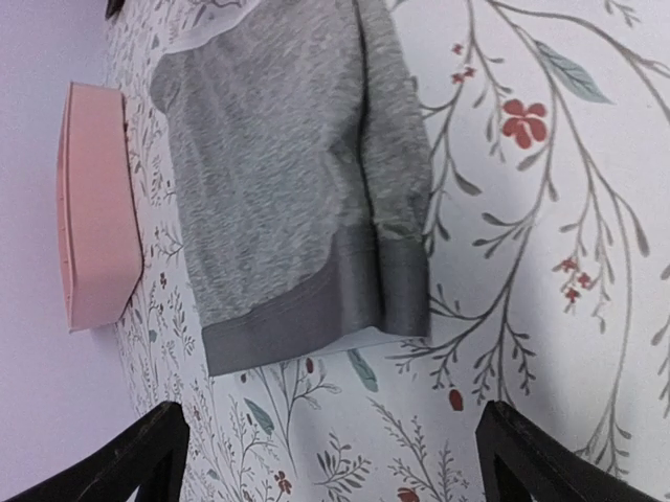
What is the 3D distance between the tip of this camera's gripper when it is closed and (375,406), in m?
0.06

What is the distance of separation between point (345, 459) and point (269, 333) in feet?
0.25

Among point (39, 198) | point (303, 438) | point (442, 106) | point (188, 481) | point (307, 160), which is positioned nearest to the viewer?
point (442, 106)

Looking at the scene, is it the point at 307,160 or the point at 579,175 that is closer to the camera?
the point at 579,175

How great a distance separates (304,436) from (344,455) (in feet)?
0.10

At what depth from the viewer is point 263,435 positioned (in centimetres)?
20.8

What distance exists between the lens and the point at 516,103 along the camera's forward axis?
95mm

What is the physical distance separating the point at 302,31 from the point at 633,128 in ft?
0.46

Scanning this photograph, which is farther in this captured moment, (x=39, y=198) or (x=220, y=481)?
(x=39, y=198)

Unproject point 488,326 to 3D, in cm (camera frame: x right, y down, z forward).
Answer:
(5.1, 2.6, 10.7)

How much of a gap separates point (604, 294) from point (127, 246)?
0.39m

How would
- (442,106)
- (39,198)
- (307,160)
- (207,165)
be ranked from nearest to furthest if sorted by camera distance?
1. (442,106)
2. (307,160)
3. (207,165)
4. (39,198)

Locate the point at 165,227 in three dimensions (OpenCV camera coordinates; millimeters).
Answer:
(-147, -16, 293)

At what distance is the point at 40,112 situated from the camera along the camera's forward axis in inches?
19.38

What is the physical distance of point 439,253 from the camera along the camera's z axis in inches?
4.69

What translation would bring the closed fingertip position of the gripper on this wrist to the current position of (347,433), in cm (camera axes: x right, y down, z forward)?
(0.7, 3.8, 6.2)

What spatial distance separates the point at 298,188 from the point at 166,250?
0.20 metres

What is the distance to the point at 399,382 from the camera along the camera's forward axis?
0.437 feet

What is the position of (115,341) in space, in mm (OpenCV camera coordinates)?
(-373, 165, 524)

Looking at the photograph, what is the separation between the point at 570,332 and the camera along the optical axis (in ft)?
0.29

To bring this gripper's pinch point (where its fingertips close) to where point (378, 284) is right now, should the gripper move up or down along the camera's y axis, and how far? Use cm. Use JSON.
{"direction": "up", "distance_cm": 4.0}

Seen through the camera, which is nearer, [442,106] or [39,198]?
[442,106]

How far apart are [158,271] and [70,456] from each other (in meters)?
0.42

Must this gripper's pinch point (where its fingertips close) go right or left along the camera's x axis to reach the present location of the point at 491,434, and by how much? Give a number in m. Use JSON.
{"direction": "right", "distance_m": 0.045}

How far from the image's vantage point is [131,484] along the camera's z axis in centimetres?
6.1

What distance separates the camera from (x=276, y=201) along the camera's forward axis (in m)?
0.16

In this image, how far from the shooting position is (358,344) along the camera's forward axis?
0.480 feet
